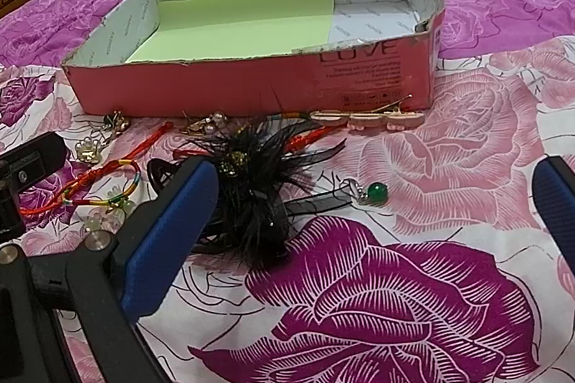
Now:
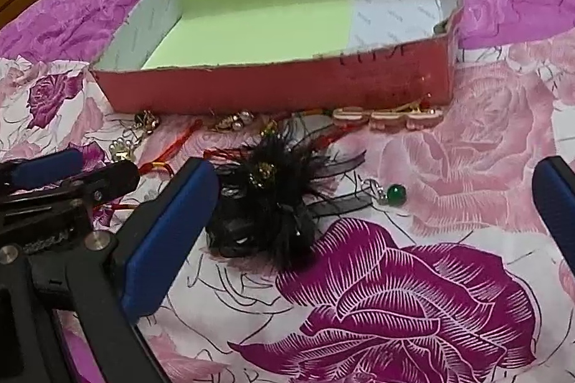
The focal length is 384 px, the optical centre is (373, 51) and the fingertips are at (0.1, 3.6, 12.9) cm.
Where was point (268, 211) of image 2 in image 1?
[239, 202]
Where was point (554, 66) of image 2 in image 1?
[536, 70]
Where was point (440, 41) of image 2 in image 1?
[422, 39]
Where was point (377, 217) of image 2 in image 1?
[357, 215]
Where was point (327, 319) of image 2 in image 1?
[304, 322]
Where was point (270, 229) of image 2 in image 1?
[240, 220]
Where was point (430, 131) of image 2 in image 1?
[411, 132]
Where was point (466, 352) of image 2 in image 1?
[460, 360]
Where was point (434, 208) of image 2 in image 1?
[419, 205]
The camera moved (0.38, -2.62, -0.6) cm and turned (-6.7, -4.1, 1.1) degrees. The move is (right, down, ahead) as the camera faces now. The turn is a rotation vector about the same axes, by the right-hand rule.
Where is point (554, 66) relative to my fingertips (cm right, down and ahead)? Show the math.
In image 1: (536, 70)
Lens distortion: large, but it has little effect on this depth
Corrected for the turn = (536, 70) rotated by (6.7, 4.1, -1.1) degrees = (570, 21)
Parallax in y = 21 - 66 = -45 px
Pixels from centre = 21 - 51 = -30 px
Depth = (focal length * move down - pixels from centre * move ahead) / parallax = (384 * (-2.62) - (-30) * (-0.6)) / (-45) = (-1006.08 - 18) / (-45) = -1024.08 / (-45) = 22.8 cm
Right of the camera: about 11.6 cm
Down from the camera: about 1.0 cm
Offset = (right, down, depth) - fingertips = (11.6, 1.0, 22.8) - (0.1, 3.6, 12.9) = (11.5, -2.6, 9.9) cm
Between the fingers? no
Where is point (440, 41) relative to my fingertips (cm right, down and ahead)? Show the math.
In image 1: (422, 39)
Lens distortion: small
Corrected for the turn = (422, 39) rotated by (6.7, 4.1, -1.1) degrees = (450, -8)
Parallax in y = -8 - 41 = -49 px
Pixels from centre = -8 - 51 = -59 px
Depth = (focal length * move down - pixels from centre * move ahead) / parallax = (384 * (-2.62) - (-59) * (-0.6)) / (-49) = (-1006.08 - 35.4) / (-49) = -1041.48 / (-49) = 21.3 cm
Right of the camera = (x - centre x) * depth / focal length = (440 - 373) * 21.3 / 384 = 3.7 cm
Down from the camera = (y - centre y) * depth / focal length = (41 - 51) * 21.3 / 384 = -0.6 cm
Offset = (right, down, depth) - fingertips = (3.7, -0.6, 21.3) - (0.1, 3.6, 12.9) = (3.6, -4.2, 8.4) cm
Between the fingers? no
